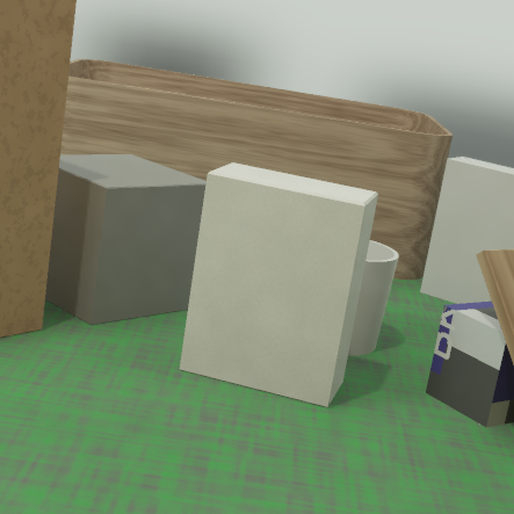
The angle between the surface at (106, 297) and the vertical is 0°.
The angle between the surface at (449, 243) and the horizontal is 90°.
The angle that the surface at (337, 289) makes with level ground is 90°.
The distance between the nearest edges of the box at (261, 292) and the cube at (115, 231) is 0.038 m.
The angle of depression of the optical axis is 15°.
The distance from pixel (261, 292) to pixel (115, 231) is 0.075 m.
